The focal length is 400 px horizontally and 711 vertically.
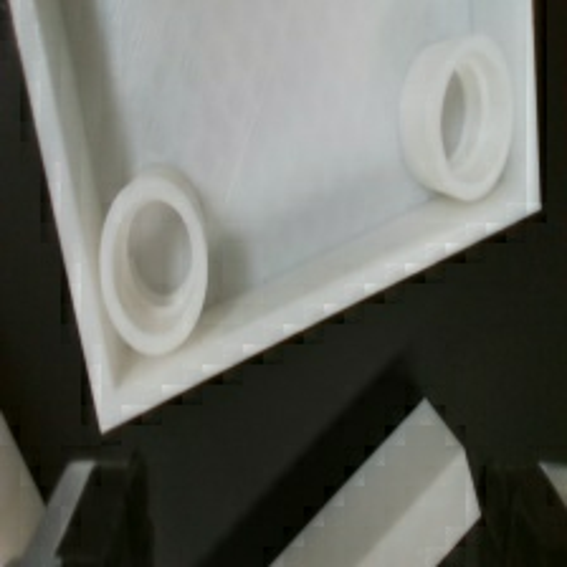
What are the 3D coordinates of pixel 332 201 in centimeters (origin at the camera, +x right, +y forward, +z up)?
(1.8, 15.9, 1.7)

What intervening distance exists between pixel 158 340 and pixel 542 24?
17.4cm

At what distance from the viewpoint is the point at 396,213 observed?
0.164m

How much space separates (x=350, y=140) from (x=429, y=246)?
0.128 ft

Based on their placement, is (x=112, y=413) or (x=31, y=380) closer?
(x=112, y=413)

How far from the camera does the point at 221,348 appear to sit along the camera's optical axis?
0.130 meters

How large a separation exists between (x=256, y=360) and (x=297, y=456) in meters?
0.031

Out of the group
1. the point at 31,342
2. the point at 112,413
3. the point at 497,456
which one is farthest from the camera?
the point at 497,456

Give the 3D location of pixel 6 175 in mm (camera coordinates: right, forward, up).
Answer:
(-97, 138, 20)

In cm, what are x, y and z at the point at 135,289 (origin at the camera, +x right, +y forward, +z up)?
(-5.3, 13.9, -0.2)

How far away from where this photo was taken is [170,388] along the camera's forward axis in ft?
0.418

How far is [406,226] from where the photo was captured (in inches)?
6.03

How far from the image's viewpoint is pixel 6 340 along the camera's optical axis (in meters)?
0.144

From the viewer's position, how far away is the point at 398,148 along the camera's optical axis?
0.161 meters

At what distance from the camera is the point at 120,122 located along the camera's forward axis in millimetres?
140

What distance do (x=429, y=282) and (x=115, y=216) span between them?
0.418ft

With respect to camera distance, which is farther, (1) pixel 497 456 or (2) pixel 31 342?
(1) pixel 497 456

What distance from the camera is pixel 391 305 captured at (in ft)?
0.571

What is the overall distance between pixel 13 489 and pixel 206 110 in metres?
0.097

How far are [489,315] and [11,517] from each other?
195 millimetres

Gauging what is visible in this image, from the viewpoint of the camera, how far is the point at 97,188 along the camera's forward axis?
0.141m

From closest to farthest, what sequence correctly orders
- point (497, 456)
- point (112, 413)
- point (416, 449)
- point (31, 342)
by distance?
point (112, 413) → point (31, 342) → point (416, 449) → point (497, 456)
